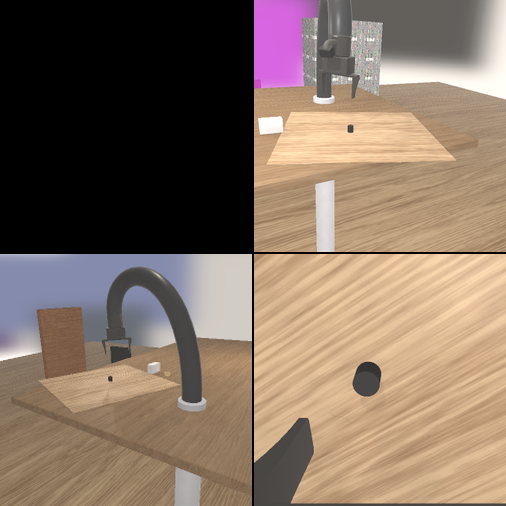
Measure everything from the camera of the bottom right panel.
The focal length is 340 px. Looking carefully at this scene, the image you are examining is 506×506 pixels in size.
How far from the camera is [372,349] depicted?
0.788 ft

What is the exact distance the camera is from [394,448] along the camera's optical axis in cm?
27.0

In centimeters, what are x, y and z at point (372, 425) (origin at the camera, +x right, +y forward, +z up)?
(-0.6, 26.3, -3.5)

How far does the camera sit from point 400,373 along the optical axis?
0.805ft

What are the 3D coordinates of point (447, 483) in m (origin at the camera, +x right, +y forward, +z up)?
(0.058, 0.280, -0.089)

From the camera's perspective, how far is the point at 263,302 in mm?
233

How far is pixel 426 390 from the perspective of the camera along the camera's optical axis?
249 millimetres

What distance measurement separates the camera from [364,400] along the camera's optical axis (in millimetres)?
255

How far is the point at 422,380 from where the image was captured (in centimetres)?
24.6

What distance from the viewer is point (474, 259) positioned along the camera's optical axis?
0.214 m

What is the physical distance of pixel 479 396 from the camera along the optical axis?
248 mm
